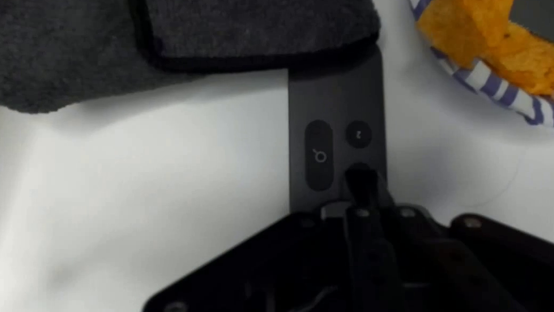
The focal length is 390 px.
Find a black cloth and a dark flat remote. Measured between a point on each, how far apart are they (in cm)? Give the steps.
Black cloth: at (259, 12), depth ≈ 15.1 cm
Dark flat remote: at (339, 98), depth ≈ 18.3 cm
Difference in the image plane ≈ 4.5 cm
Depth difference = 18.3 − 15.1 = 3.2 cm
Straight-line distance = √(difference in the image plane² + depth difference²) = √(4.5² + 3.2²) = 5.5 cm
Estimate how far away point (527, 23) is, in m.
0.187
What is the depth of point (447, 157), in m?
0.193
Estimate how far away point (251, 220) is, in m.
0.177
